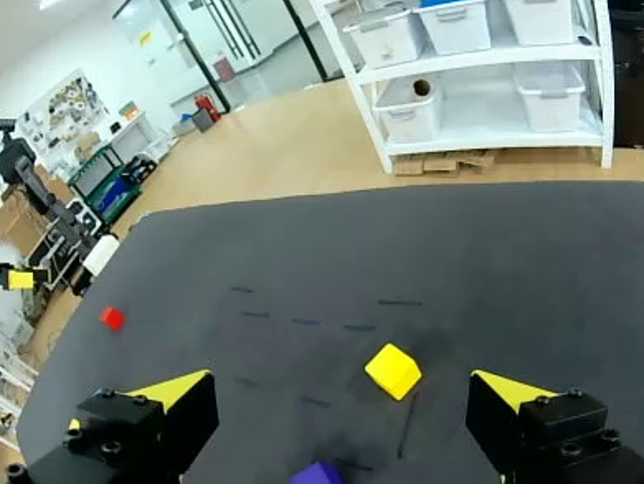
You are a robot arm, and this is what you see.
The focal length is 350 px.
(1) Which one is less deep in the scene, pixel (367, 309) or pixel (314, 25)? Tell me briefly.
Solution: Of pixel (367, 309) and pixel (314, 25), the lower depth value goes to pixel (367, 309).
